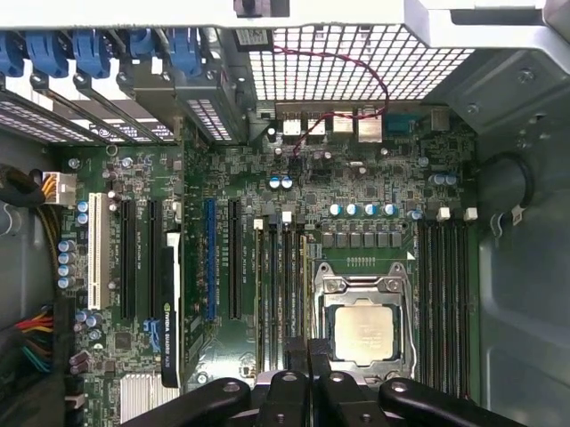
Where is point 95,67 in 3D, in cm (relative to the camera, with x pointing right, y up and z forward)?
(-8.3, 6.7, 15.4)

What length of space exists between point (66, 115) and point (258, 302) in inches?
6.87

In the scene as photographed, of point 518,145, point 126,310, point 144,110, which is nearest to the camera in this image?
point 144,110

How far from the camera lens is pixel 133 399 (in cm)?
25.5

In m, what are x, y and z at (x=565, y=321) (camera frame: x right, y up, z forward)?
(0.153, -0.056, 0.189)

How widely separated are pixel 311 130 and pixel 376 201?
3.07 inches

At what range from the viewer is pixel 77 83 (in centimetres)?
16.3

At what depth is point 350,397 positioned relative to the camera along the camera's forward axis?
0.328 ft

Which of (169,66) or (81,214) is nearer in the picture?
(169,66)

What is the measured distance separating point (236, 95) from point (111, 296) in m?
0.177

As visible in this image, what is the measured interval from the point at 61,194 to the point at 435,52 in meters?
0.254

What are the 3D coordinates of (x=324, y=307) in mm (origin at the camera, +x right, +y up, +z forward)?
(31, -66, 264)

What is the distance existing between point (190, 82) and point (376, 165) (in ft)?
0.524

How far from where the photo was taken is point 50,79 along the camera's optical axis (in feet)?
0.539

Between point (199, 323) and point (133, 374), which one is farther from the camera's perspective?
point (133, 374)

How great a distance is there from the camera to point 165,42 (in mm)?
157

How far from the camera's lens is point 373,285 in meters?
0.264

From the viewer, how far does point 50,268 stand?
266mm

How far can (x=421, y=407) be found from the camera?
9.8 cm

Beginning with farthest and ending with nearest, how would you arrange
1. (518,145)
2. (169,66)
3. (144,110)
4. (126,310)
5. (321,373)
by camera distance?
(126,310), (518,145), (144,110), (169,66), (321,373)

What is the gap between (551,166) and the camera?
0.648ft

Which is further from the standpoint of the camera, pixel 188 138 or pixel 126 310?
pixel 126 310

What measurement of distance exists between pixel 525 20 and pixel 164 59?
0.503ft
